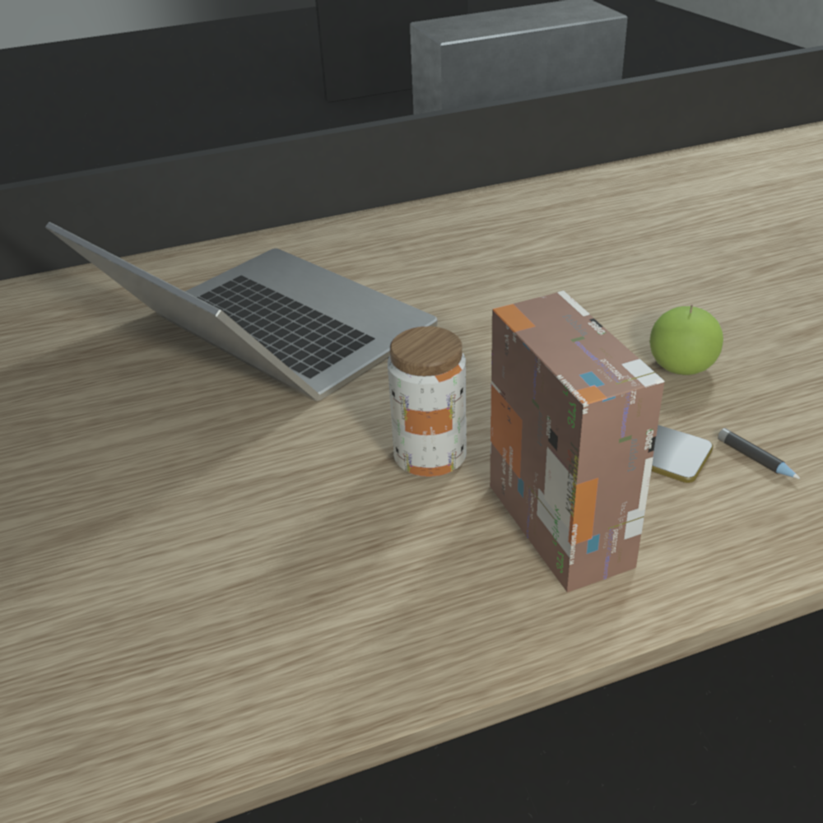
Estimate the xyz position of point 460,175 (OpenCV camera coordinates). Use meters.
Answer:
(0.080, -0.385, 1.509)

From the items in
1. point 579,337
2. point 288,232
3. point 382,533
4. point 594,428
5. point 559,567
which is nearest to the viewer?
point 594,428

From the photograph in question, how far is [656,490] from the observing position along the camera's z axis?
0.93 metres

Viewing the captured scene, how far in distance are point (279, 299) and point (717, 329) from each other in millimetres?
562

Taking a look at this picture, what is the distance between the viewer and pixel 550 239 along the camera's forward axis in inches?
54.14

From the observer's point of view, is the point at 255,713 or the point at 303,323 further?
the point at 303,323

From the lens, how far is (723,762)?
1363 mm

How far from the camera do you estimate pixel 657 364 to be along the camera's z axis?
1108 millimetres

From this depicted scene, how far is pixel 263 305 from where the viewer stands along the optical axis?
123.3 centimetres

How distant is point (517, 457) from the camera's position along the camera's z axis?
856mm

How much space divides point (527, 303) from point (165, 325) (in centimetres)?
59.1

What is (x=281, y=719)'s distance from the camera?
0.74m

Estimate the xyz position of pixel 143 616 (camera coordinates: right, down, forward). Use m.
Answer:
(-0.241, 0.184, 0.830)

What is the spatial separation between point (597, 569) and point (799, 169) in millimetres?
1014

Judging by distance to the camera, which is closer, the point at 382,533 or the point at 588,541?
the point at 588,541

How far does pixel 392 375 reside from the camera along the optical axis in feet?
2.96

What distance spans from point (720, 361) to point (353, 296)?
47.8 cm
